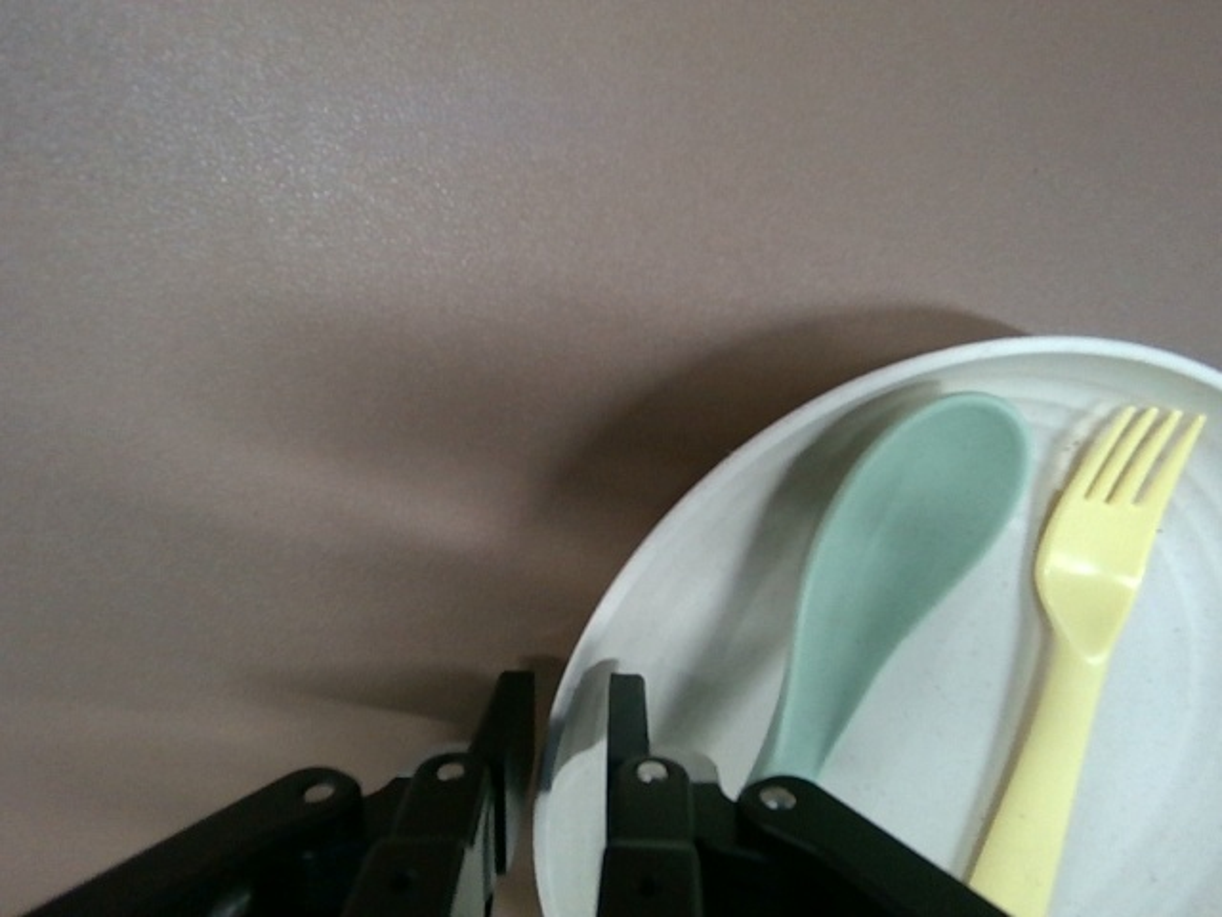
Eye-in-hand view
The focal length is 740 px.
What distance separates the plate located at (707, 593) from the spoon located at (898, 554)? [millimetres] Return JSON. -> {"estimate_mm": 43}
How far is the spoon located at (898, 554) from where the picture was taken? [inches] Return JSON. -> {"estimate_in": 6.4}
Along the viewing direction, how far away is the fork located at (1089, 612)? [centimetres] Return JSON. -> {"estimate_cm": 17.4}
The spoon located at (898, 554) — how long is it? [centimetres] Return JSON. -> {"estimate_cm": 7.7}
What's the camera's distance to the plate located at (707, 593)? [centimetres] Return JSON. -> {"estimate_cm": 16.9}
